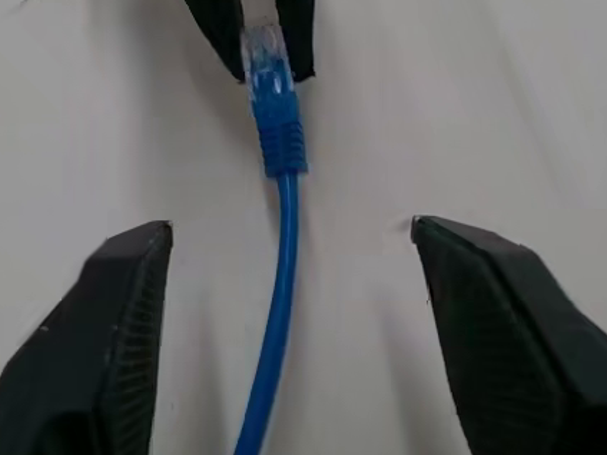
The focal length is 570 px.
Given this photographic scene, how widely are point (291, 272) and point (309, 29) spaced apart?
6.4 cm

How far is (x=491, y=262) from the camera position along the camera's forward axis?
8.0 centimetres

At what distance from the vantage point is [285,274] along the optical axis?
0.143m

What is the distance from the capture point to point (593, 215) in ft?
0.591

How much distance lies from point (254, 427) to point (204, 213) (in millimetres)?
63

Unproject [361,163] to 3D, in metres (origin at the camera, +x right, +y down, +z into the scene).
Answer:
(0.018, -0.020, 0.178)

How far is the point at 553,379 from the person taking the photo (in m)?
0.066

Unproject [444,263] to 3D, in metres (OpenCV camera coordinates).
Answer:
(0.022, 0.006, 0.094)

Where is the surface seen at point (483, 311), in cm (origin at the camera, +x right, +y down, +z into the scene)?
(2.4, 1.1, 8.0)

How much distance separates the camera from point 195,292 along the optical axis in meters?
0.154

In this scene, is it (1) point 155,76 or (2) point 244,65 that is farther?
(1) point 155,76

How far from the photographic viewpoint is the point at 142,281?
75mm

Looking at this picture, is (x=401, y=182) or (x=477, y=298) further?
(x=401, y=182)

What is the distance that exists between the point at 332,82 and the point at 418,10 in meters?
0.049

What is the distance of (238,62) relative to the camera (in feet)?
0.486

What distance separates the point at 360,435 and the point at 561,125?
12.3 cm

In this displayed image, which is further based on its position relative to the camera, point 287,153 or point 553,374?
point 287,153

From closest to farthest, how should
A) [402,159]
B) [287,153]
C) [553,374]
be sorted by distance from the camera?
[553,374], [287,153], [402,159]

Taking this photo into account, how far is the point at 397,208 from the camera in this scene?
173 millimetres

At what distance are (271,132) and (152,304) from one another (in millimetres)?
73

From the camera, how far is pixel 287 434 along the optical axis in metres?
0.139

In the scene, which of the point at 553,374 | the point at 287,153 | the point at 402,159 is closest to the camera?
the point at 553,374

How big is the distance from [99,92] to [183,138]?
1.34 inches
